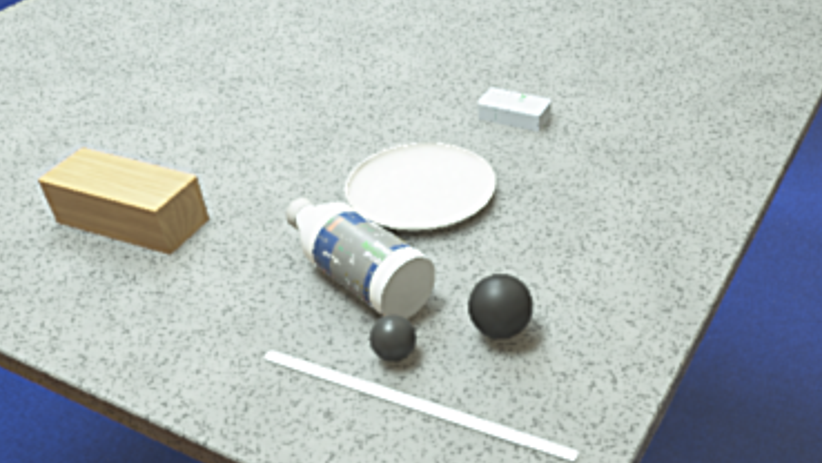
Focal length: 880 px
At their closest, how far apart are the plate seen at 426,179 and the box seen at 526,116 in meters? 0.086 m
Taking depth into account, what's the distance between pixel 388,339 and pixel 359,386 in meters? 0.045 m
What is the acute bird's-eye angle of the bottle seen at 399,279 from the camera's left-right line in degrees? 49°
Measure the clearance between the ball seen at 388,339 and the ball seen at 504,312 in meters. 0.047 m
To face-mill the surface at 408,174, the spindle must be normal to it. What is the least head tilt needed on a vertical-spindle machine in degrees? 1°
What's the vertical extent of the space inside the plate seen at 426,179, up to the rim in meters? 0.013 m
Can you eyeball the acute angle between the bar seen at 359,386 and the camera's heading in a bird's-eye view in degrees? 58°
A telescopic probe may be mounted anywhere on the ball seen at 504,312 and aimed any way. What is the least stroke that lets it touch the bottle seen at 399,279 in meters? 0.044 m
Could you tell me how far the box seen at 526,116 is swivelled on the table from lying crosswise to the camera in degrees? 28°
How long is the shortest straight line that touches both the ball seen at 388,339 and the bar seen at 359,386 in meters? 0.024 m
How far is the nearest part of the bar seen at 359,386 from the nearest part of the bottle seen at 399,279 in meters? 0.065 m
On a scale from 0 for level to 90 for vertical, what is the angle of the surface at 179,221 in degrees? 90°
